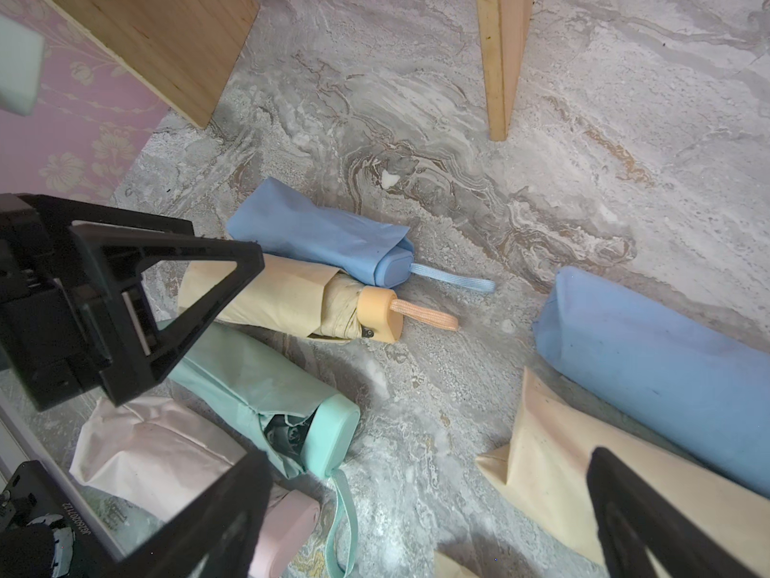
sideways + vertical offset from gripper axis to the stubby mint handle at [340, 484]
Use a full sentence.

Lining up the fingers on the stubby mint handle at [340, 484] means moving them 59 millimetres left and 135 millimetres down.

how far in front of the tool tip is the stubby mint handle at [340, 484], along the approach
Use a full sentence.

In the pointing direction, the distance still to close between the jaws and the stubby mint handle at [340, 484] is 84 millimetres.

